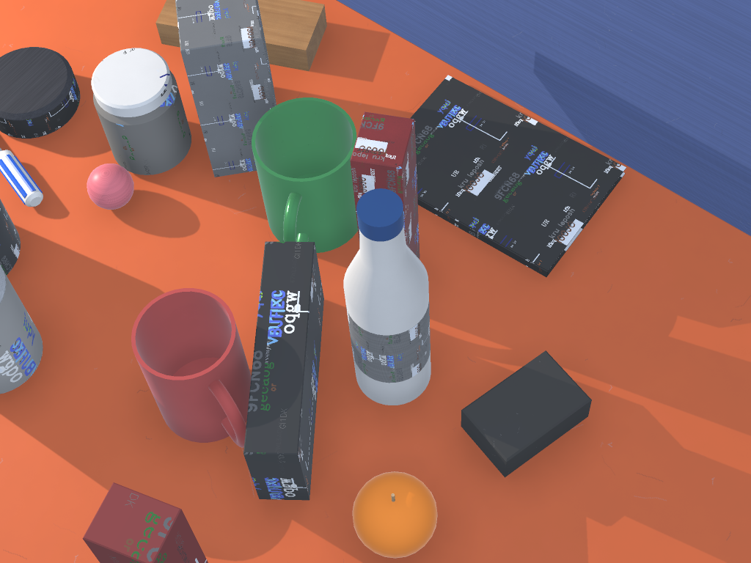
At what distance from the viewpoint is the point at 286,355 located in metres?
0.923

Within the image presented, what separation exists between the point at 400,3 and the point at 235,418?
2.926ft

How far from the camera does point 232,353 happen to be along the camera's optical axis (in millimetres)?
910

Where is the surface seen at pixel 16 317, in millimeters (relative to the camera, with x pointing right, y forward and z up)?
(-274, 969, -28)

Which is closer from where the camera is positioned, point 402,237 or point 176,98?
point 402,237

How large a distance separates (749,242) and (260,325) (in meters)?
0.419

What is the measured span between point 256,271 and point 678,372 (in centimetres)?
35.4

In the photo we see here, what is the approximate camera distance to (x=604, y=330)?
1.020 m

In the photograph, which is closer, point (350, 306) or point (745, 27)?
point (350, 306)

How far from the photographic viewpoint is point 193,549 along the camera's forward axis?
0.808m

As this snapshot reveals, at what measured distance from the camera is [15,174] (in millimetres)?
1109

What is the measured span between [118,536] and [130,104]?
0.415 meters

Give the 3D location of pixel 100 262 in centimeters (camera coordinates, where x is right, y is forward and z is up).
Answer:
(-23.3, 107.8, 1.7)

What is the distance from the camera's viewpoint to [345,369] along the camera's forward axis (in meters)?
1.014

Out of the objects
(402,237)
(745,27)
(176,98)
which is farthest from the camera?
(745,27)

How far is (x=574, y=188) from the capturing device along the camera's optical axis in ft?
3.547

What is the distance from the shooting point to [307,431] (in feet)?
3.083

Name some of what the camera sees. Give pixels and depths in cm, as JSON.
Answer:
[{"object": "bottle", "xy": [387, 305], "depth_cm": 86.9}, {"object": "mug", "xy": [190, 348], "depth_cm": 100.3}]
